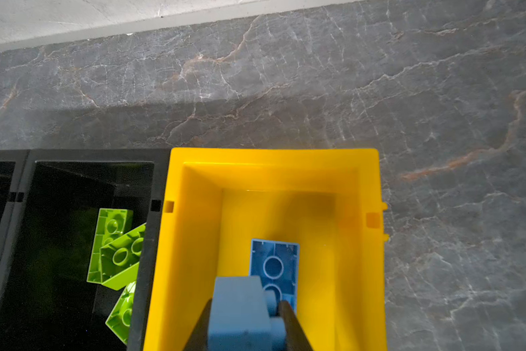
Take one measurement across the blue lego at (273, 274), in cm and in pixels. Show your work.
True size ≈ 3.1 cm
Edges: (248, 273), (297, 276)
Size in pixels = √((297 - 248)² + (276 - 273)²) = 49 px
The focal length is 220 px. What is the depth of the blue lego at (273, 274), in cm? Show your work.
Distance = focal length · true size / size in pixels = 220 · 3.1 / 49 = 13.9 cm
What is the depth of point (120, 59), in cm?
27.8
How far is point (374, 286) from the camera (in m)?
0.104
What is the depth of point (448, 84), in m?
0.188
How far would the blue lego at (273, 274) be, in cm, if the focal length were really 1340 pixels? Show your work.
Distance = focal length · true size / size in pixels = 1340 · 3.1 / 49 = 84.8 cm
